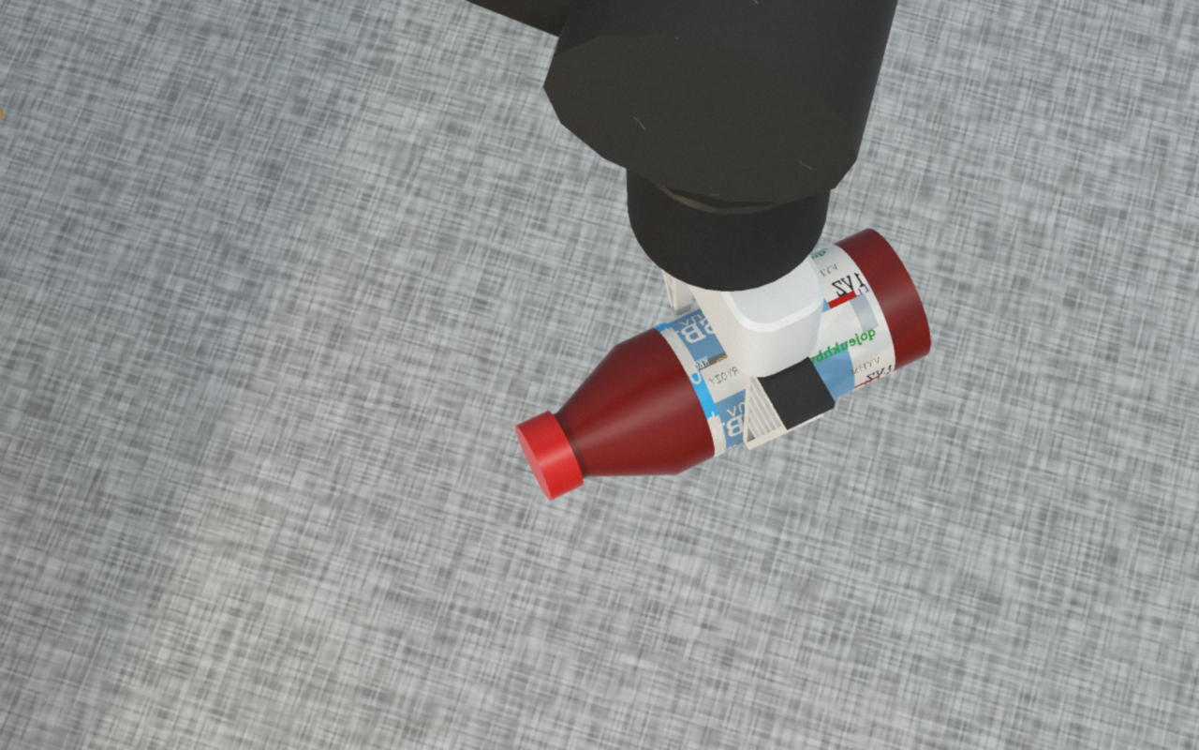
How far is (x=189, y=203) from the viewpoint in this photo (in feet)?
5.725

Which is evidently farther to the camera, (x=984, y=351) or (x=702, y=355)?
(x=984, y=351)

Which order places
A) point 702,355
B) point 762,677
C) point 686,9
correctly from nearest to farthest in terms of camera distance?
point 686,9
point 702,355
point 762,677

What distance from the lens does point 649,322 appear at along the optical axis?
1705mm

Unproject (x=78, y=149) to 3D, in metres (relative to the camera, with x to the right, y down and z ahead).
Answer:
(-0.414, -0.179, 1.763)

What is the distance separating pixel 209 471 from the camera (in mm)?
1664

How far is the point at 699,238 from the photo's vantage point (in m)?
0.640

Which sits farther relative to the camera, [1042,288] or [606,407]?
[1042,288]

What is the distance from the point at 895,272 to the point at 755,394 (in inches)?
3.26

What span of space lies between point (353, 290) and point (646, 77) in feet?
3.927

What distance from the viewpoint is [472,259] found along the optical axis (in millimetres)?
1726

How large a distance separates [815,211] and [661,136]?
0.097m

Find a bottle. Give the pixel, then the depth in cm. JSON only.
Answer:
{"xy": [699, 394], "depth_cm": 78.5}

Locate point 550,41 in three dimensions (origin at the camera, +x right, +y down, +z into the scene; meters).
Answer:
(-0.040, -0.269, 1.796)

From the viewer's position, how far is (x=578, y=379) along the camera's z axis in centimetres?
168.8

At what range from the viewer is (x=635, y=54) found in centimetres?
52.8

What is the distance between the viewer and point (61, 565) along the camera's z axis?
163.8cm

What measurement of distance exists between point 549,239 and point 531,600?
0.954 feet
